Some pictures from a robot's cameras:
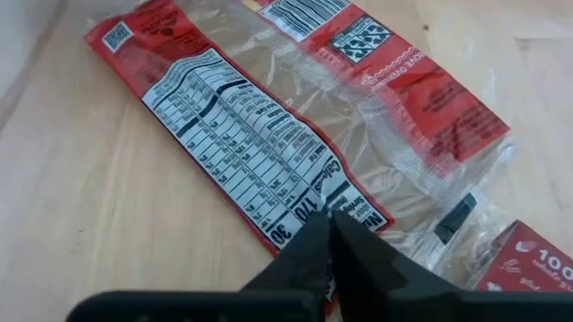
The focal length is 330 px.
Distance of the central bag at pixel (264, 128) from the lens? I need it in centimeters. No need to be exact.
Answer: ~12 cm
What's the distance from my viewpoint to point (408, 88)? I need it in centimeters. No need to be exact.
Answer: ~12 cm
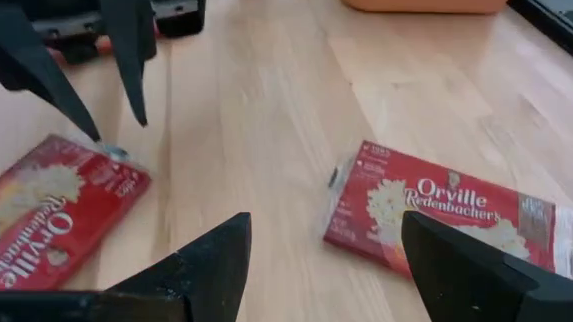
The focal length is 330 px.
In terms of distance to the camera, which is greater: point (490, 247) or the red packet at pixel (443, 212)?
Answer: the red packet at pixel (443, 212)
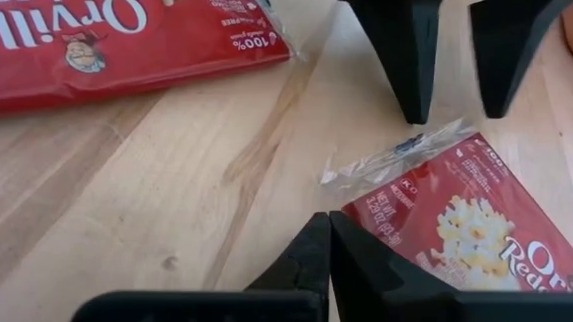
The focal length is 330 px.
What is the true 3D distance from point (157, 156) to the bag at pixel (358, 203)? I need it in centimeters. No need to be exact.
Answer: ~7 cm
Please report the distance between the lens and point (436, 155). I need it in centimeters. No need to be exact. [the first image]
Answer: ~11 cm
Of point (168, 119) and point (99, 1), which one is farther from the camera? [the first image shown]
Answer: point (99, 1)
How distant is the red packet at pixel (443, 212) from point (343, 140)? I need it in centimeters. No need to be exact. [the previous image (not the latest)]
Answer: ~11 cm
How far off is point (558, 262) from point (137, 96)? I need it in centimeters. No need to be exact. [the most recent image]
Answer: ~18 cm
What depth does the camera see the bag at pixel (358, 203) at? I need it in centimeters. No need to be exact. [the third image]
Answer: ~12 cm
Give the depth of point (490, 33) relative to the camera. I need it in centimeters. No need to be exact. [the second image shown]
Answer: ~42 cm
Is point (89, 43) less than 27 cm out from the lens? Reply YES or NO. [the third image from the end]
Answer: YES
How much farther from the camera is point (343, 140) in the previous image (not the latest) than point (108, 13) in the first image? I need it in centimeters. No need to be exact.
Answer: 14 cm
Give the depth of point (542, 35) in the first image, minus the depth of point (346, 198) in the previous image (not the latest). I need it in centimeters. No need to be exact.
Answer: -8 cm
